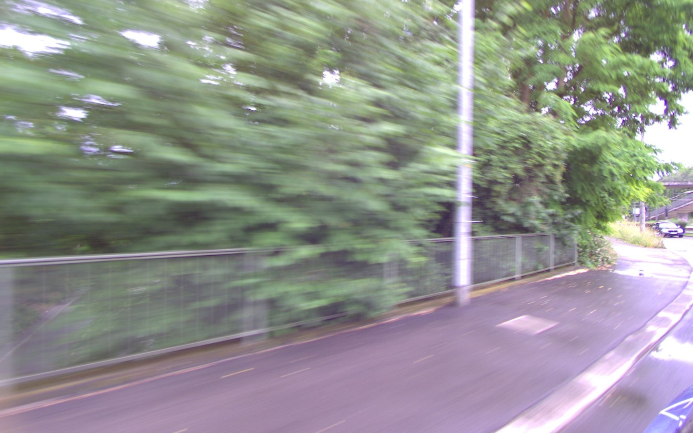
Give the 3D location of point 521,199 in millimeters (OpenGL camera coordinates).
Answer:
(4198, 385, -9514)

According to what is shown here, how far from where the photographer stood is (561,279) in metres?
9.05

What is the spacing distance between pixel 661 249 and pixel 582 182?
11984 millimetres

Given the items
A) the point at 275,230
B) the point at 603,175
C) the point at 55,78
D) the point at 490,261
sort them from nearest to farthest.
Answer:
the point at 55,78 < the point at 275,230 < the point at 490,261 < the point at 603,175

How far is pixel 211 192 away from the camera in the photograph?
3770mm

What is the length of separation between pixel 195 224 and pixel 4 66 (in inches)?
74.4

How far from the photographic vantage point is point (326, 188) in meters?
4.68

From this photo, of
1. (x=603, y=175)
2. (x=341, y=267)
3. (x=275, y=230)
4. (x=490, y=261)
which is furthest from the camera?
(x=603, y=175)

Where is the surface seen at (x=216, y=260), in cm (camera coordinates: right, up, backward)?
(-135, -44, -419)

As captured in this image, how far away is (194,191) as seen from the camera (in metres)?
3.73

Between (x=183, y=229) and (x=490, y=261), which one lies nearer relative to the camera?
(x=183, y=229)

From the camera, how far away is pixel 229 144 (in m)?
4.85

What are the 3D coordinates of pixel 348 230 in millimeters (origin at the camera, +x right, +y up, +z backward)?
(30, -174, -5032)

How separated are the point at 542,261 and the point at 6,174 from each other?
10.6 meters

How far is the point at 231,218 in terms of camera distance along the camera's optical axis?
14.0 feet

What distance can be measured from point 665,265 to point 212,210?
14313 millimetres

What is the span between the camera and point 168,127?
3825 mm

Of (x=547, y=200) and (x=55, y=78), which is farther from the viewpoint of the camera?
(x=547, y=200)

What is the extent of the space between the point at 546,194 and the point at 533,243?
1.55m

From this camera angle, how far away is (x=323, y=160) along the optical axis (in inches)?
181

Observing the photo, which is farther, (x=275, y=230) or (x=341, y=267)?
(x=341, y=267)

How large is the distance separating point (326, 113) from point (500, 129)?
5205mm

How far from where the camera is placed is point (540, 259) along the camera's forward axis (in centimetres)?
1021
